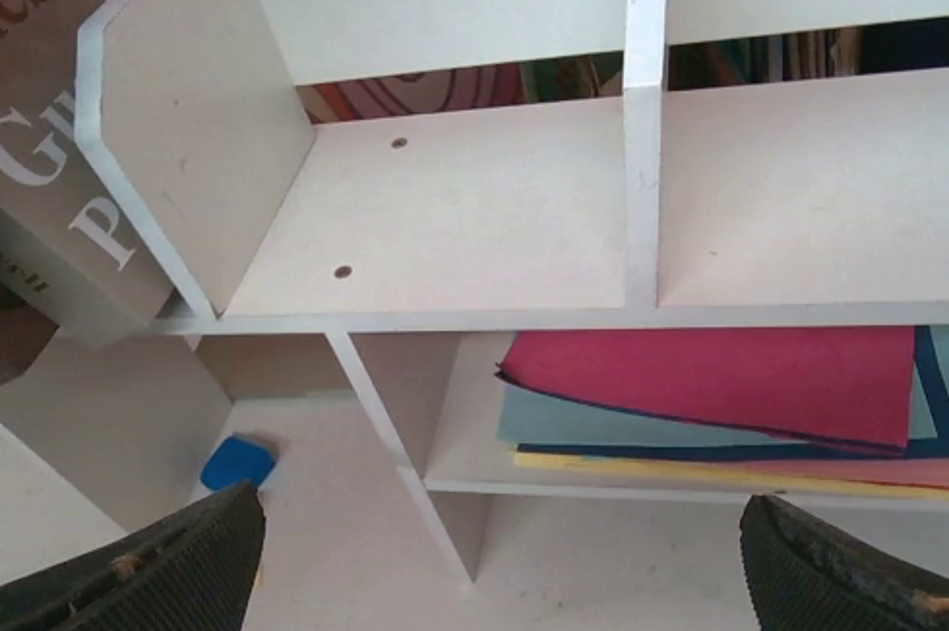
* **distance from fingertips to the bookshelf @ (934,196) (cm):** 23.8
